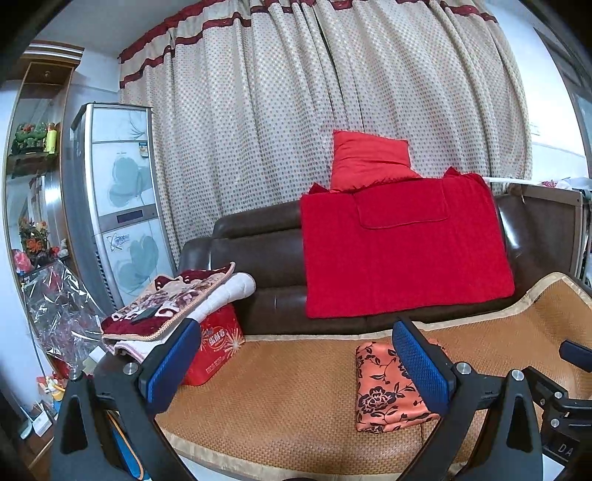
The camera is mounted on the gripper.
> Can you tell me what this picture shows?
A robot's grippers reach toward a dark sofa with a woven mat, folded blankets and red textiles on it, in front of a patterned curtain with a refrigerator to the left.
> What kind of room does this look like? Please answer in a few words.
A home living room
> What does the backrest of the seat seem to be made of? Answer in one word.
Leather
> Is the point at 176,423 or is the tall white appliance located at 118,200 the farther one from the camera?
the tall white appliance located at 118,200
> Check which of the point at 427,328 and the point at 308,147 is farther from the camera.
the point at 308,147
